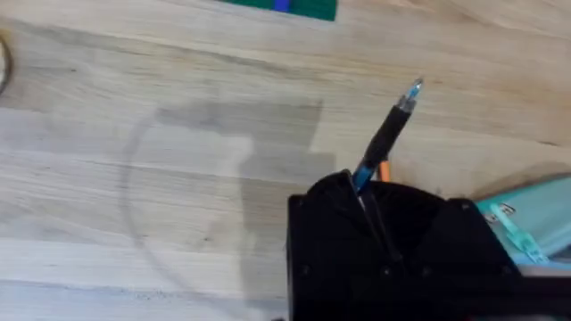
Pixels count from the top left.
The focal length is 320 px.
depth of the surface at (274, 136)
(in cm) -> 37.8 cm
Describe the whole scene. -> A black gripper holds a pen with a dark grip and a clear, bluish tip above a light wooden surface. A teal zippered pouch lies at the right, part of a green item with a blue patch shows at the top, and a rounded object is cut off at the left edge. A soft shadow falls across the wood.
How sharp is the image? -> Somewhat blurry
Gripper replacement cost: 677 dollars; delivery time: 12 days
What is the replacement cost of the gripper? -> The gripper's replacement cost is 677 dollars.
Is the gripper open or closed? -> Closed around a pen
Check: the bag @ (526, 224) nearer than 50 cm to camera? Return a boolean. -> true
